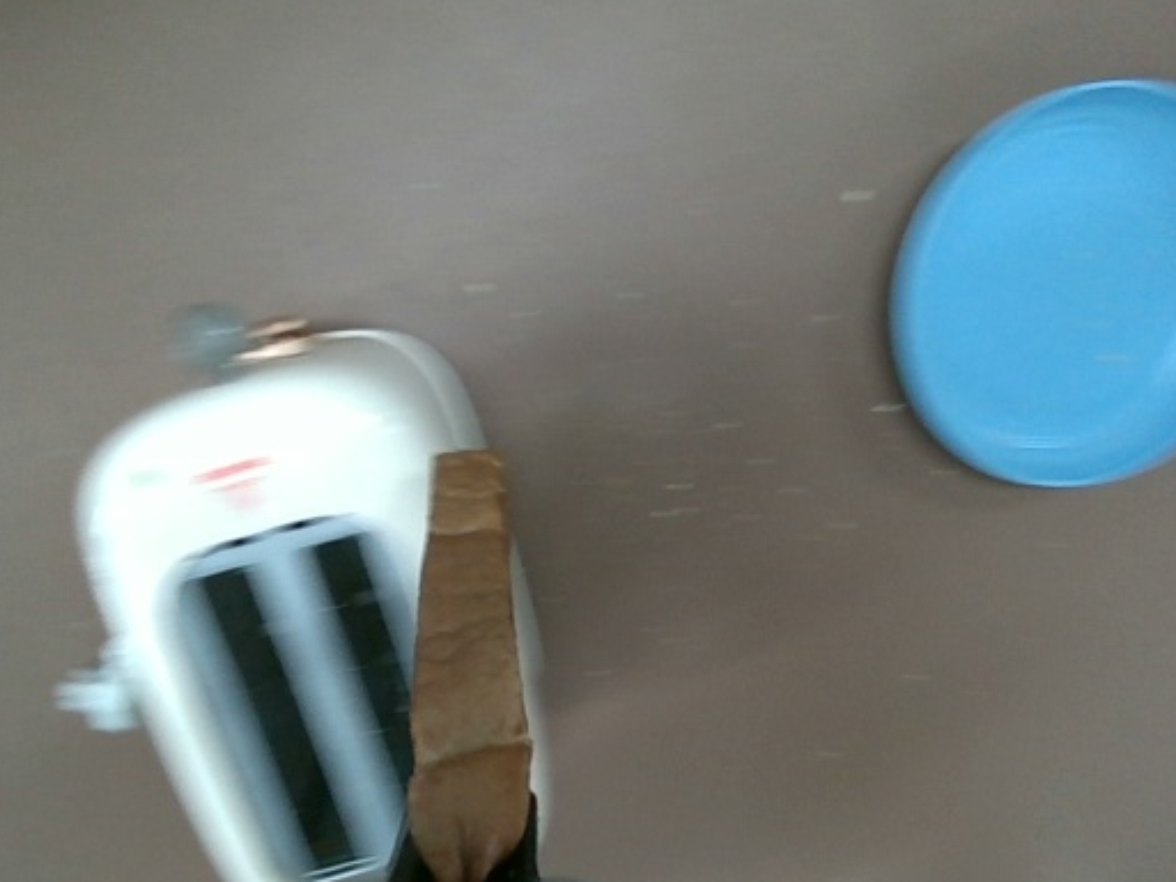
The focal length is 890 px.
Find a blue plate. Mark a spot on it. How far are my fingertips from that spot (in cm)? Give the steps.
Where the fingertips would meet: at (470, 840), depth ≈ 16.4 cm
Blue plate: at (1073, 288), depth ≈ 46.1 cm
Ahead = object depth − fingertip depth = 46.1 − 16.4 = 29.7 cm
Right of the fingertips ≈ 29.6 cm
Down from the fingertips ≈ -17.5 cm
Straight-line distance = √(ahead² + right² + down²) = √(29.7² + 29.6² + (-17.5)²) = 45.4 cm
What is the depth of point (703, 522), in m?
0.49
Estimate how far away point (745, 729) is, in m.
0.52
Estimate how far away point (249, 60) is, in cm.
41.5
